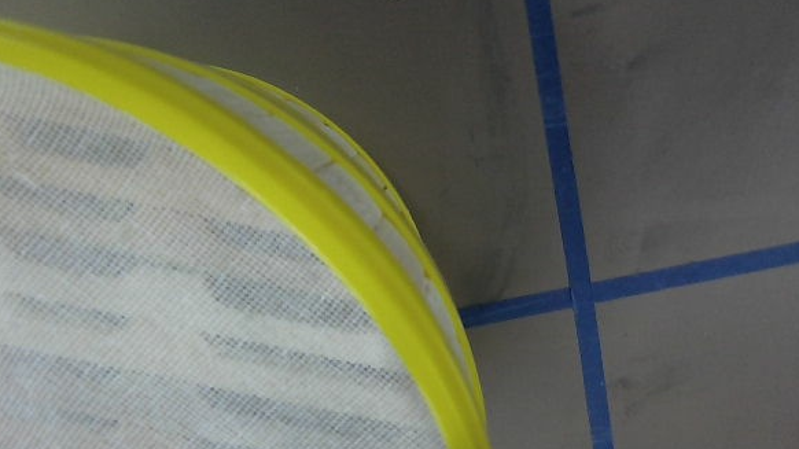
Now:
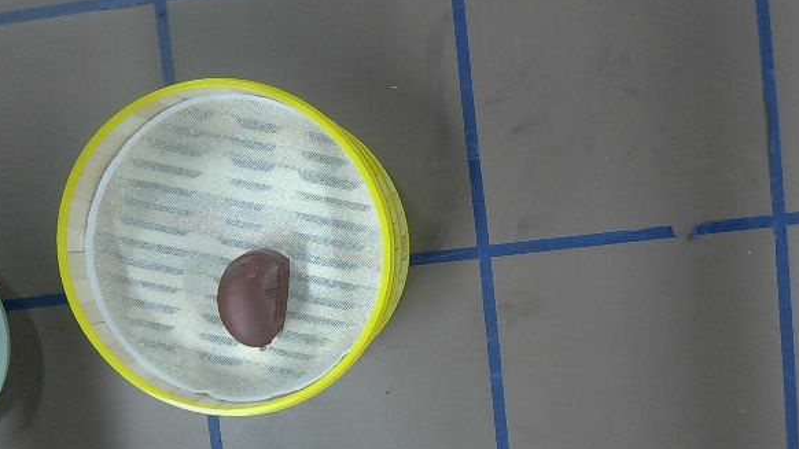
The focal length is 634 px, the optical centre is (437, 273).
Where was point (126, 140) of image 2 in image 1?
out of view
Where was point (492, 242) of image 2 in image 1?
[595, 277]
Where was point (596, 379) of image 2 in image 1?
out of view
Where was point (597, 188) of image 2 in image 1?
[784, 164]
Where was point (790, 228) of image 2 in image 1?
out of view
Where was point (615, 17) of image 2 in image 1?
out of view
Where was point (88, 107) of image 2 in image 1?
out of view
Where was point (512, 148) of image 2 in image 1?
[628, 101]
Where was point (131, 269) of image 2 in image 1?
out of view
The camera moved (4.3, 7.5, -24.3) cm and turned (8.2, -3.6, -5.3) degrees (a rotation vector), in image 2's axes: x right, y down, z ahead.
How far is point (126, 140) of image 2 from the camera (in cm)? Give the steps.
Same point in image 1: out of view, so can't triangulate
Depth by eye ≈ 42.5 cm
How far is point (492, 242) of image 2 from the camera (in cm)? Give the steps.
Same point in image 1: (595, 277)
Lens distortion: small
Corrected for the turn = (595, 277) rotated by (-8.2, 3.6, 5.3) degrees = (635, 386)
Parallax in y = 386 − 242 = 144 px
Pixels from centre = 386 − 273 = 113 px
Depth = (focal length × move down − pixels from centre × move ahead) / parallax = (634 × 7.5 − 113 × (-24.3)) / 144 = (4755 − (-2745.9)) / 144 = 7500.9 / 144 = 52.1 cm
